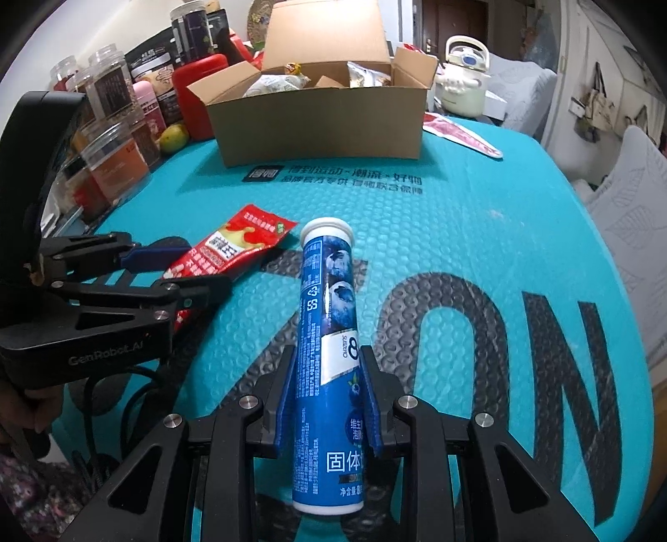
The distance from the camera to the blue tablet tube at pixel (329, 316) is 0.11 meters.
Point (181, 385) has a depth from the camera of 0.12 meters.
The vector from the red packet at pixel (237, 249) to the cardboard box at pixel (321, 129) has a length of 0.16 meters.
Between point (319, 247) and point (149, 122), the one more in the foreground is point (319, 247).
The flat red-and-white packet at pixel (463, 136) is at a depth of 0.28 meters.
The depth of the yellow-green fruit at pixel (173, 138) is 0.33 meters.
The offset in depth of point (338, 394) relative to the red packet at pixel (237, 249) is -0.07 meters.
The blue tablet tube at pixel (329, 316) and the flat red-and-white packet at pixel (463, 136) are 0.34 meters apart.
